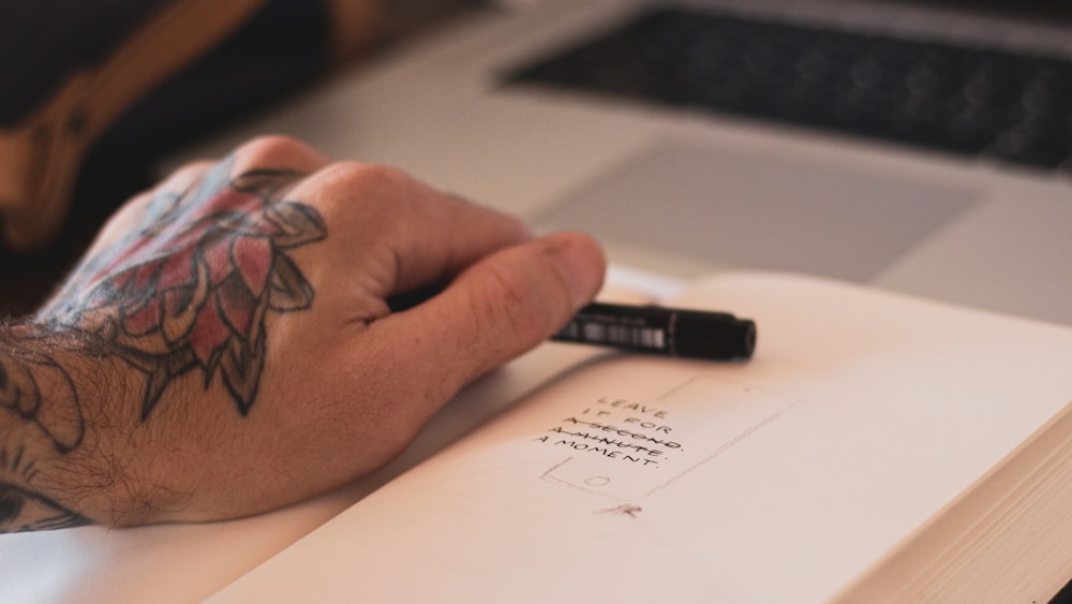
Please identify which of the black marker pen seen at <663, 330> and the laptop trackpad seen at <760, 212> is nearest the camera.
black marker pen
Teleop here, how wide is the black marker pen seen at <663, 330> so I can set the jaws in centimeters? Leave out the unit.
1
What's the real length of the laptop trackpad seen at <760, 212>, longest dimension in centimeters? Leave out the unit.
13
